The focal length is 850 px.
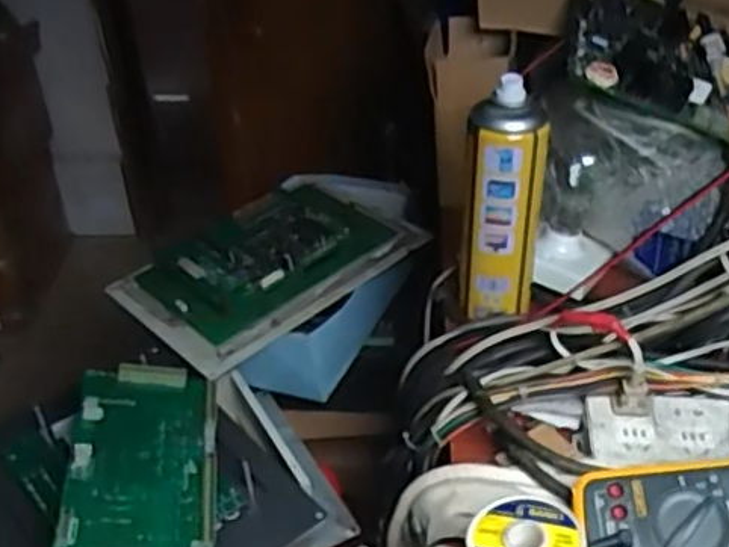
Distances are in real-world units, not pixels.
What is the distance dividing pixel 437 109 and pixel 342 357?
0.954 ft

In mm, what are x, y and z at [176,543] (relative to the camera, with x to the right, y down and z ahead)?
(-145, 210, 676)

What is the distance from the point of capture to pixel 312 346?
87.9cm

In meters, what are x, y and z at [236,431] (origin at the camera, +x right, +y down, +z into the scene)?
(-0.119, 0.149, 0.815)

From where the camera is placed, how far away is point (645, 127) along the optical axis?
2.427ft

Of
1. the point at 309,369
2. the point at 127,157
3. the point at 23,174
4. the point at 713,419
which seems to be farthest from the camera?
the point at 127,157

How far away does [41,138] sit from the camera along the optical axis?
1.541 meters

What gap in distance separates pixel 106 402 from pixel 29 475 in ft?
0.322

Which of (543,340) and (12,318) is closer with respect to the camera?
(543,340)

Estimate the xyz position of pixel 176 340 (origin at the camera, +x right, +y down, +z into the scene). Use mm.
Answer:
(-191, 68, 888)

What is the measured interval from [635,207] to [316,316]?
13.51 inches

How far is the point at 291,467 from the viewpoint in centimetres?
79.8

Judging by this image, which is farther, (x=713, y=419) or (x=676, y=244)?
(x=676, y=244)

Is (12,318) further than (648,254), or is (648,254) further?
(12,318)

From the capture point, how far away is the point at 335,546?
80.1cm

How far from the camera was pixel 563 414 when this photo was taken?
642mm

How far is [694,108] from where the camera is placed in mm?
735

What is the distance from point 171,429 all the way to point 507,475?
0.324 meters

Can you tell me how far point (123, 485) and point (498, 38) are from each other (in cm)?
55.8

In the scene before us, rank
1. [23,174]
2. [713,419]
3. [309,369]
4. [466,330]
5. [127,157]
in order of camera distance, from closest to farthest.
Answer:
[713,419]
[466,330]
[309,369]
[23,174]
[127,157]

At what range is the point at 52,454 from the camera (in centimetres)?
80.1

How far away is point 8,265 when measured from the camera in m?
1.644

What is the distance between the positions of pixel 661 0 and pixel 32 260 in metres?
1.249
